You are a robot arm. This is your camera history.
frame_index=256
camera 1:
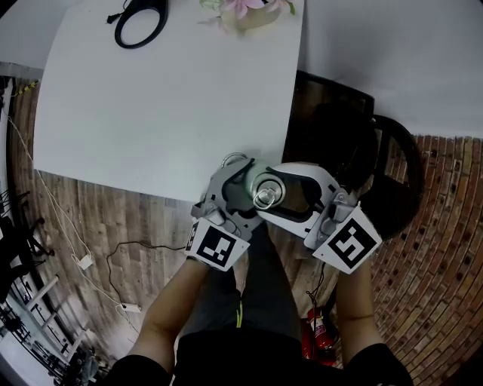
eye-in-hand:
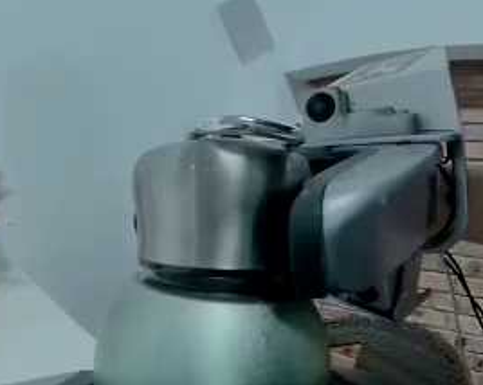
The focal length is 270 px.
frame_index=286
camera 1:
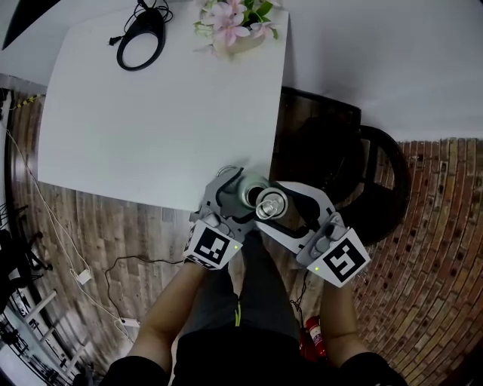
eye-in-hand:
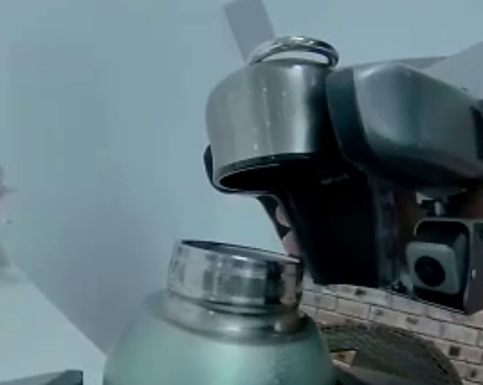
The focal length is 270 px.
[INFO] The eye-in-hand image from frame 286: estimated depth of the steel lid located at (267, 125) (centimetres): 8.2
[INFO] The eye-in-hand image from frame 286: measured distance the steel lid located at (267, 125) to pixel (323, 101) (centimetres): 1.8
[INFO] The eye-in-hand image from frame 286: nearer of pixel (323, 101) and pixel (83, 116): pixel (323, 101)
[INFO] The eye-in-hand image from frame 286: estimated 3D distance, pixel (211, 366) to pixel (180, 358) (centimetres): 0.8
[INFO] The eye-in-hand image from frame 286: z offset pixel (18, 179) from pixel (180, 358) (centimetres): 35.8
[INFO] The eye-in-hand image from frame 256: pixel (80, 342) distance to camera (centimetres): 19.5
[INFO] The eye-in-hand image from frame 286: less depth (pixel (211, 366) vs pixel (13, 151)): pixel (211, 366)
